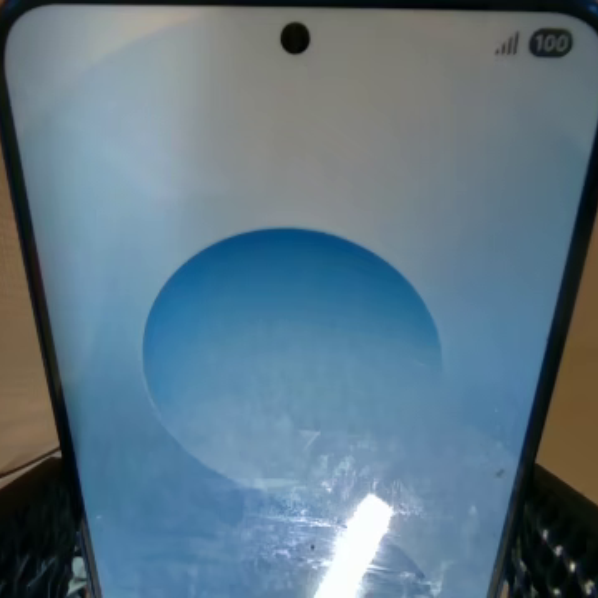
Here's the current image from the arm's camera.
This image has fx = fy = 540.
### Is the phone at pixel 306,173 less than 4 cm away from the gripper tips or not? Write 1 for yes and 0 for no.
0

